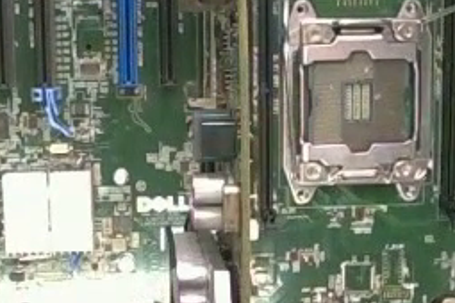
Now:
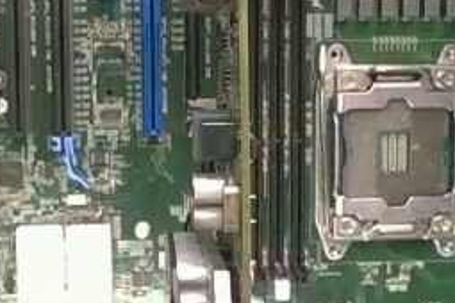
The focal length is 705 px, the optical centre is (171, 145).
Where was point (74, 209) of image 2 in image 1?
[56, 157]
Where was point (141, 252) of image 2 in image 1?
[120, 197]
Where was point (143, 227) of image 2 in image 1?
[121, 173]
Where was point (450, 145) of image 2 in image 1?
[411, 94]
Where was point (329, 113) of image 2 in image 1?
[295, 65]
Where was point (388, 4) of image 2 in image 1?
out of view
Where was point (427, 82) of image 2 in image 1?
[388, 35]
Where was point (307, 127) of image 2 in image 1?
[274, 78]
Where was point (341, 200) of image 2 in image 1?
[307, 147]
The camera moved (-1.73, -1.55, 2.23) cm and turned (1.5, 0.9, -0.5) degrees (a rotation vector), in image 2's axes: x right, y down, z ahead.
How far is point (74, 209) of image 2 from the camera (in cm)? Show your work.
In image 1: (56, 157)
Lens distortion: small
Without the rotation = (56, 157) rotated by (-1.5, -0.9, 0.5) degrees = (44, 174)
Disparity in y = 174 − 209 = -35 px
Pixels from centre = 174 − 145 = 29 px
Depth = (focal length × move down − pixels from centre × move ahead) / disparity = (705 × (-1.55) − 29 × 2.23) / (-35) = (-1092.75 − 64.67) / (-35) = -1157.42 / (-35) = 33.1 cm
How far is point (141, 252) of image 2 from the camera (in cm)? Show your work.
In image 1: (120, 197)
Lens distortion: small
Without the rotation = (120, 197) rotated by (-1.5, -0.9, 0.5) degrees = (108, 215)
Disparity in y = 215 − 252 = -37 px
Pixels from centre = 215 − 145 = 70 px
Depth = (focal length × move down − pixels from centre × move ahead) / disparity = (705 × (-1.55) − 70 × 2.23) / (-37) = (-1092.75 − 156.1) / (-37) = -1248.85 / (-37) = 33.8 cm
